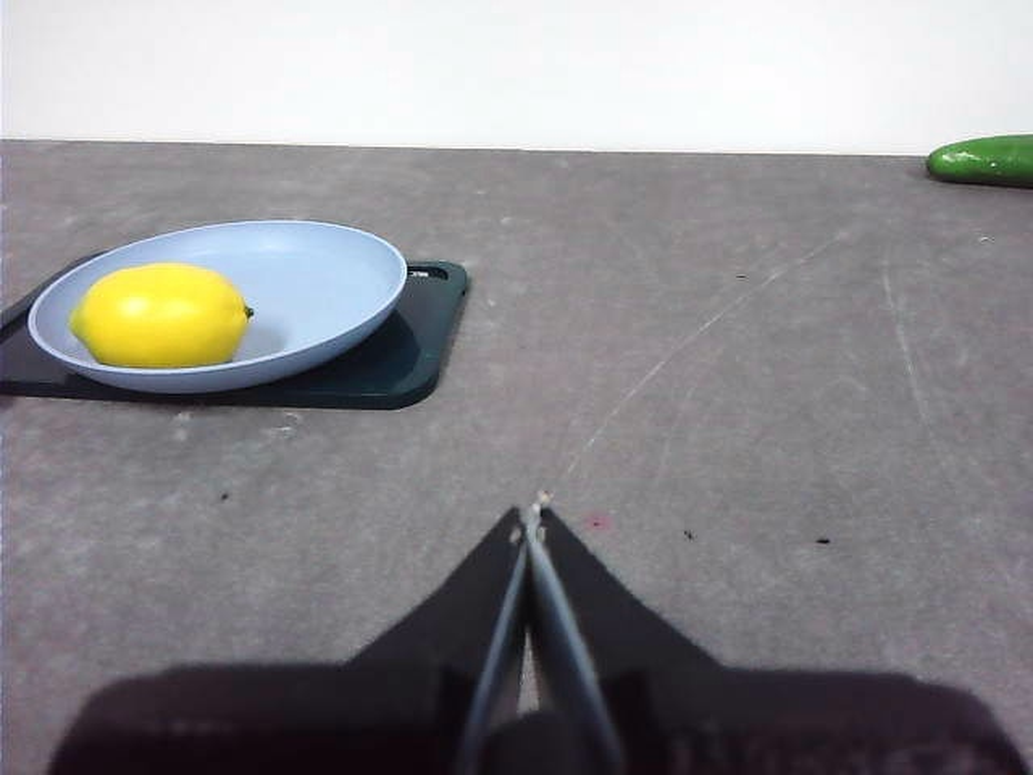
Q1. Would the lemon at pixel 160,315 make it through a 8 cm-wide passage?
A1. Yes

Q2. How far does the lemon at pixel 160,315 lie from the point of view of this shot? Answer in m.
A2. Around 0.338 m.

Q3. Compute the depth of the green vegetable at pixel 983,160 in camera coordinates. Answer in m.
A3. I'd say 0.619 m.

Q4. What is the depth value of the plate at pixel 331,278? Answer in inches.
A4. That's 18.1 in.

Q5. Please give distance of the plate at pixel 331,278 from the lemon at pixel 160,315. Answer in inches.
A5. 5.3 in or so.

